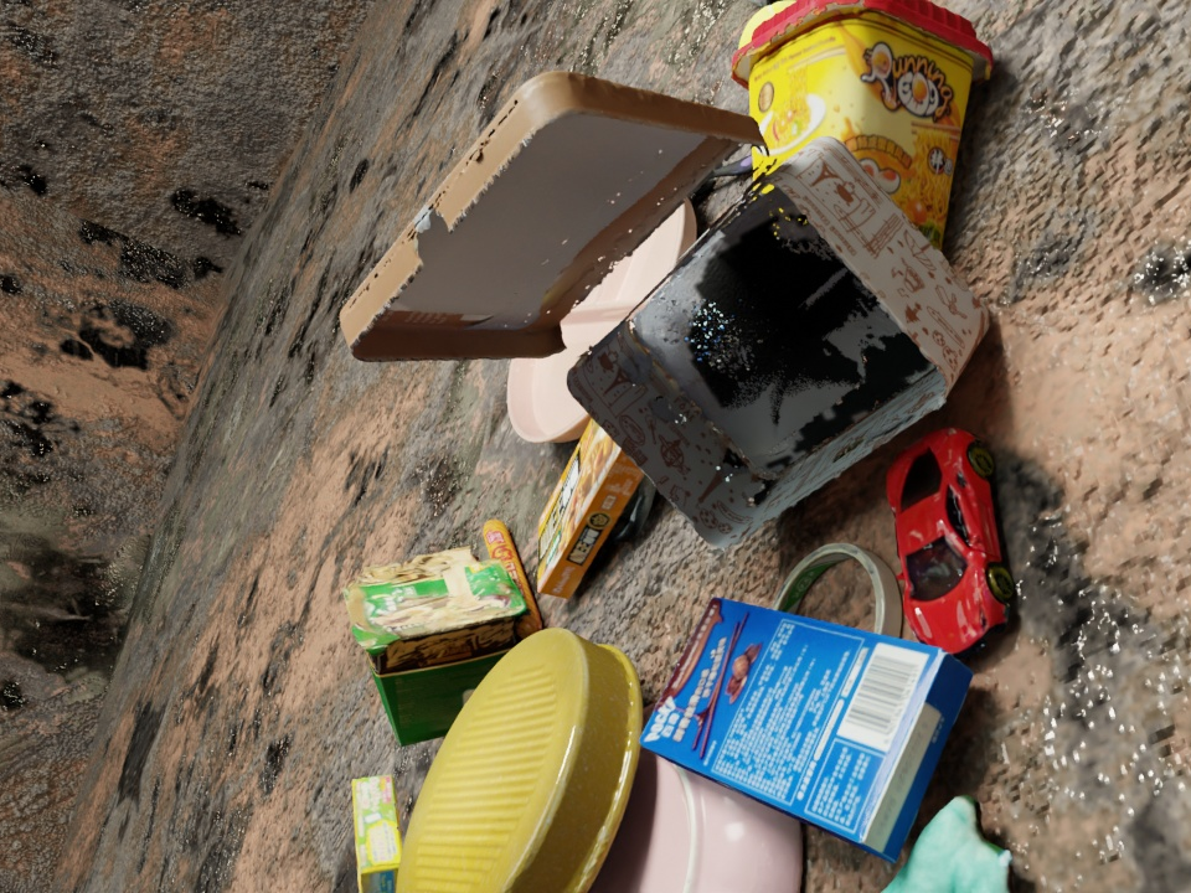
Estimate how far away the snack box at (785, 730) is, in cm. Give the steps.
Opposite edges: (684, 651), (936, 766)
Actual size parallel to the image plane: about 12.6 cm
Size in pixels = sqrt((936 - 684)^2 + (766 - 651)^2) = 277 px
Focal length: about 1140 px
Depth = focal length * actual size / size in pixels = 1140 * 12.6 / 277 = 51.9 cm
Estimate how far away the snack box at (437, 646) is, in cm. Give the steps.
Opposite edges: (375, 566), (444, 734)
Actual size parallel to the image plane: about 13.3 cm
Size in pixels = sqrt((444 - 375)^2 + (734 - 566)^2) = 182 px
Depth = focal length * actual size / size in pixels = 1140 * 13.3 / 182 = 83.3 cm
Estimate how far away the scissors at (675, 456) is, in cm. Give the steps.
Opposite edges: (625, 351), (728, 546)
Actual size parallel to the image plane: about 14.3 cm
Size in pixels = sqrt((728 - 625)^2 + (546 - 351)^2) = 221 px
Depth = focal length * actual size / size in pixels = 1140 * 14.3 / 221 = 73.8 cm
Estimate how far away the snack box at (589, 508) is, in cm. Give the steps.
Opposite edges: (618, 446), (538, 593)
Actual size parallel to the image plane: about 11.5 cm
Size in pixels = sqrt((618 - 538)^2 + (593 - 446)^2) = 167 px
Depth = focal length * actual size / size in pixels = 1140 * 11.5 / 167 = 78.5 cm
